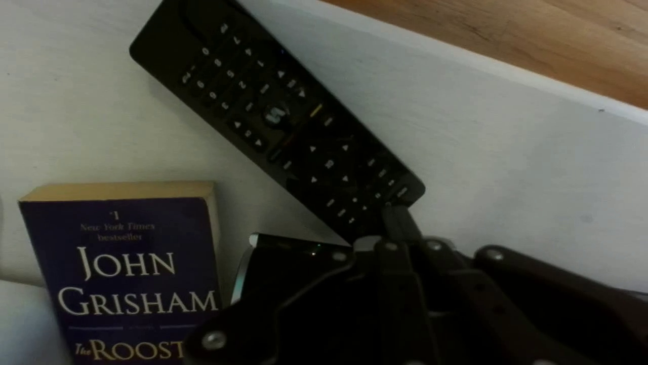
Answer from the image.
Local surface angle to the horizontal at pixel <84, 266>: 1°
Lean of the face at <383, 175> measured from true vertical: 89°
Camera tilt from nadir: 20°
